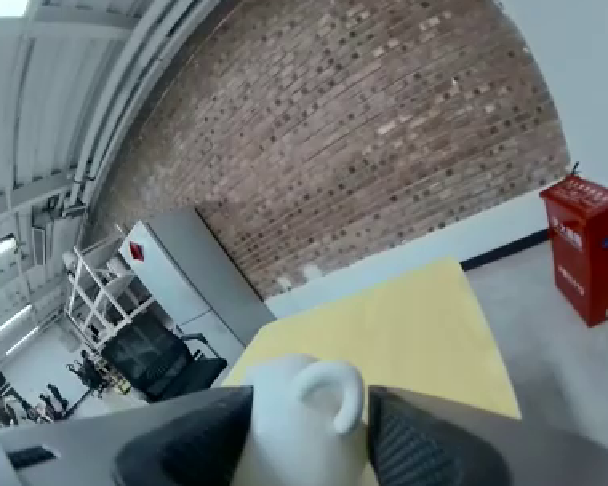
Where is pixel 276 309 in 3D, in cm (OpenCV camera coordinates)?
(-26.6, 62.3, 220.2)

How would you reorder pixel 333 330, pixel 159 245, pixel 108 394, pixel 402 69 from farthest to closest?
1. pixel 108 394
2. pixel 159 245
3. pixel 402 69
4. pixel 333 330

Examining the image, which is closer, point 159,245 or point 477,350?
point 477,350

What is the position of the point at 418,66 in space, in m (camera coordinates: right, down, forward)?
(0.618, -0.994, 1.115)

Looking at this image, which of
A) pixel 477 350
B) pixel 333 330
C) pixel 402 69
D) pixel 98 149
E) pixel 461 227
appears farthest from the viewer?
pixel 98 149

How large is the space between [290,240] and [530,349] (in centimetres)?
160.9

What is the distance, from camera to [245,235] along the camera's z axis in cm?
196.9

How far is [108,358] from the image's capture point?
1243mm

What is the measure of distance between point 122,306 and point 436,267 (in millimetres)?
4508

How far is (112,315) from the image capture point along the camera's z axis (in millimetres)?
3269

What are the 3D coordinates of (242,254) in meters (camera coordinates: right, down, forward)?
(-0.537, 0.101, 2.070)

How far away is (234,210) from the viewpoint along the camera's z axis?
6.246 feet

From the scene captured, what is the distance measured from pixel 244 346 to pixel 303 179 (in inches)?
51.80

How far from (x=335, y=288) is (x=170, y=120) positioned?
1920 mm

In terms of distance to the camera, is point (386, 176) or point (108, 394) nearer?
point (386, 176)

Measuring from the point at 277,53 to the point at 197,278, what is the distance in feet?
5.306

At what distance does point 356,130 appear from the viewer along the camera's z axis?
4.529ft

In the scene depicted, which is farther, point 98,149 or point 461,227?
point 98,149

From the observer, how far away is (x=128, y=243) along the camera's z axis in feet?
5.251

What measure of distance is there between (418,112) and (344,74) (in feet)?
1.565

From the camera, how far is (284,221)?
1.795 meters

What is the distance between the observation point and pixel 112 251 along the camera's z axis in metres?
2.522

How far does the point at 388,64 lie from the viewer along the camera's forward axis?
45.96 inches
